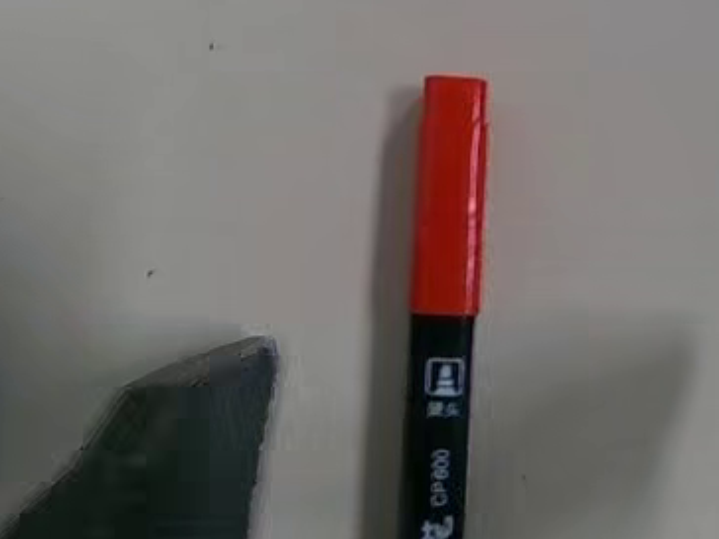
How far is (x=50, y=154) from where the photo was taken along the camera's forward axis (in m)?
0.11

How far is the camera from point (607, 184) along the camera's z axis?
0.359 feet

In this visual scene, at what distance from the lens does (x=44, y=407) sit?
11.5 cm

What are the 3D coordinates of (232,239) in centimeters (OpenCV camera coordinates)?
(-1.7, -0.4, 11.3)

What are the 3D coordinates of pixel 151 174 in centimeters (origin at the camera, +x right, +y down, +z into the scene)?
(-2.8, -1.3, 11.2)

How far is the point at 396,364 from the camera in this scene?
0.372 ft

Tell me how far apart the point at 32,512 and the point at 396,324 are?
5.7cm

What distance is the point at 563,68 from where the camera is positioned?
10.9 centimetres

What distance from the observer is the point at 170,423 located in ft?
0.24

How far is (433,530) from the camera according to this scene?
0.344 feet

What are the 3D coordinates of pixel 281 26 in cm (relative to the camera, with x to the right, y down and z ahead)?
(-1.0, -3.3, 11.0)

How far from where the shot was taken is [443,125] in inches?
4.07

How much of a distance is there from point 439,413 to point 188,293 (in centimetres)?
3.9

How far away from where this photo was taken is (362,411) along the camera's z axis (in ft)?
0.37

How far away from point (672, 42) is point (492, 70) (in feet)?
0.09

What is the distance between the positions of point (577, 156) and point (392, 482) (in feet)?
0.18

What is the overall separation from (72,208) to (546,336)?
69 millimetres
